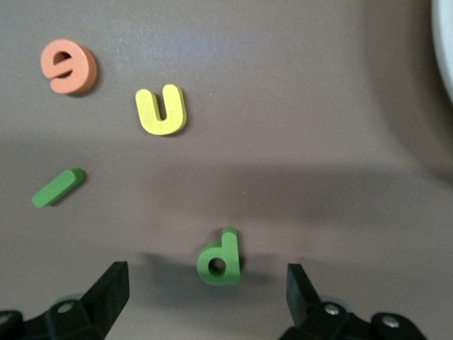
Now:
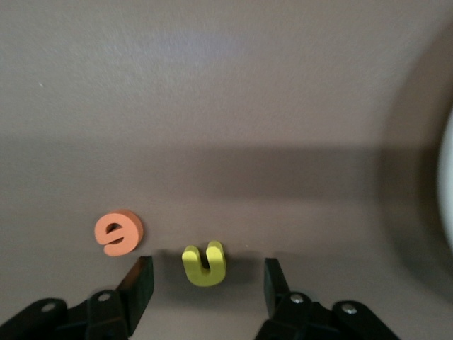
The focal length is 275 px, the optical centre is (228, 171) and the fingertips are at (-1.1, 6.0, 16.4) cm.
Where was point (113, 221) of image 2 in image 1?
[62, 49]
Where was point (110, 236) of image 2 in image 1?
[58, 68]
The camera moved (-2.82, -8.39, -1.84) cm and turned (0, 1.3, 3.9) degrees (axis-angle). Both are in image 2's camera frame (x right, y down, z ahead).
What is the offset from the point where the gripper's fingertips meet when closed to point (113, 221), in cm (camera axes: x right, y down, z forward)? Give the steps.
In image 1: (62, 49)
Lens distortion: small
Corrected for the turn = (62, 49) rotated by (0, -1.3, -3.9) degrees = (45, 59)
Shift in y = 59 - 221 = -162 px
Pixels from centre = 59 - 171 = -112 px
Depth = (focal length × move down - pixels from centre × move ahead) / shift = (275 × (-8.39) - (-112) × (-1.84)) / (-162) = (-2307.25 - 206.08) / (-162) = -2513.33 / (-162) = 15.5 cm
Right of the camera = (x - centre x) × depth / focal length = (113 - 228) × 15.5 / 275 = -6.5 cm
Down from the camera = (y - centre y) × depth / focal length = (221 - 171) × 15.5 / 275 = 2.8 cm
Offset = (right, down, depth) - fingertips = (-6.5, 2.8, 15.5) - (-1.1, 6.0, 16.4) = (-5.4, -3.2, -0.9) cm
Between the fingers? no
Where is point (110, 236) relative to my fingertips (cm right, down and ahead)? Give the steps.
In image 1: (58, 68)
Lens distortion: small
Corrected for the turn = (58, 68) rotated by (0, -1.3, -3.9) degrees = (42, 79)
Shift in y = 79 - 236 = -157 px
Pixels from centre = 79 - 171 = -92 px
Depth = (focal length × move down - pixels from centre × move ahead) / shift = (275 × (-8.39) - (-92) × (-1.84)) / (-157) = (-2307.25 - 169.28) / (-157) = -2476.53 / (-157) = 15.8 cm
Right of the camera = (x - centre x) × depth / focal length = (110 - 228) × 15.8 / 275 = -6.8 cm
Down from the camera = (y - centre y) × depth / focal length = (236 - 171) × 15.8 / 275 = 3.7 cm
Offset = (right, down, depth) - fingertips = (-6.8, 3.7, 15.8) - (-1.1, 6.0, 16.4) = (-5.7, -2.3, -0.6) cm
Between the fingers? no
